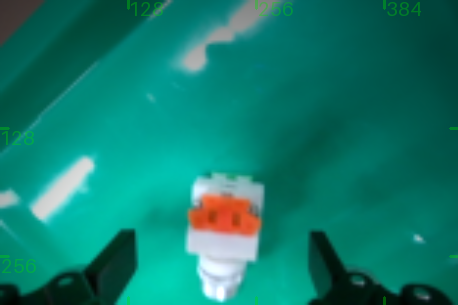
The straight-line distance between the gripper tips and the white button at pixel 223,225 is 1 in.
